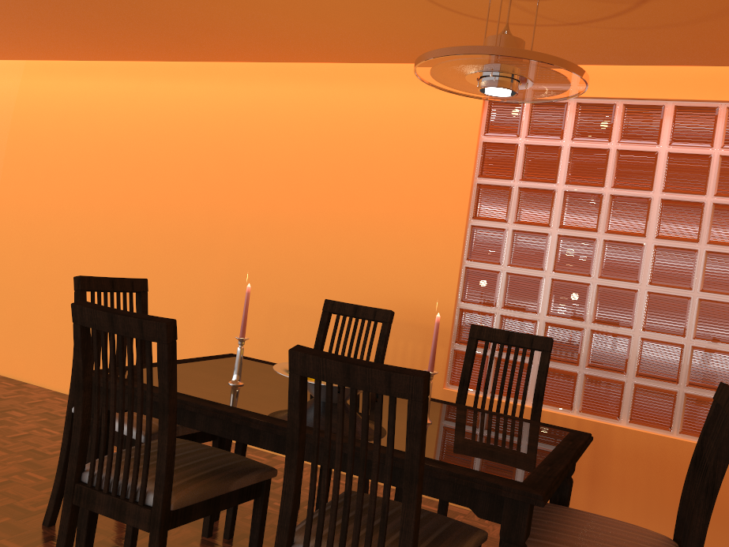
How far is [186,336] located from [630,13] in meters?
2.54

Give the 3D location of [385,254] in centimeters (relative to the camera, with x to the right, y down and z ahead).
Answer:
(9, -8, 308)

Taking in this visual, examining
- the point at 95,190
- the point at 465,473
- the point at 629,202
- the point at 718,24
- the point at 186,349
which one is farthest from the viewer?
the point at 95,190

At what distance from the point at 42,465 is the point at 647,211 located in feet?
8.31

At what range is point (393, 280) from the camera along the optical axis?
306 centimetres

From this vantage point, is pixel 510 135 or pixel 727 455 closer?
pixel 727 455

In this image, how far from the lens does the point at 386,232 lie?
3.08m

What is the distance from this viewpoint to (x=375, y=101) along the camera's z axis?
10.3 ft

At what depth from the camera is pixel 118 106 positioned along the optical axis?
3785 mm

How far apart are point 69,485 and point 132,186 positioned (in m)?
2.36

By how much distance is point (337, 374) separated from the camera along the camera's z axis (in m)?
1.28

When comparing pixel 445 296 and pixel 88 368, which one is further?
pixel 445 296

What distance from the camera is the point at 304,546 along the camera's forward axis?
1.38 meters

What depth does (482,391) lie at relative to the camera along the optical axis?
2884 mm

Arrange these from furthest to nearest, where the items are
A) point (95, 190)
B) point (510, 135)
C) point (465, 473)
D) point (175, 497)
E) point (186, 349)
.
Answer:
point (95, 190) → point (186, 349) → point (510, 135) → point (175, 497) → point (465, 473)

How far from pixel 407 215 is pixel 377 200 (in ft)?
0.53

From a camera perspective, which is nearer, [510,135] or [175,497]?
[175,497]

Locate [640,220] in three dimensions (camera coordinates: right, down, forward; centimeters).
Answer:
(105, -20, 265)

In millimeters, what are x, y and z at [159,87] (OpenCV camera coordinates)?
(-1071, -973, 3668)

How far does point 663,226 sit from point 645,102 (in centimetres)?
48

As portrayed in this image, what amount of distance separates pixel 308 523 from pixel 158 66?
2.95m

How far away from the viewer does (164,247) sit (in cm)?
362

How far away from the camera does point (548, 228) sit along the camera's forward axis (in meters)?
2.79
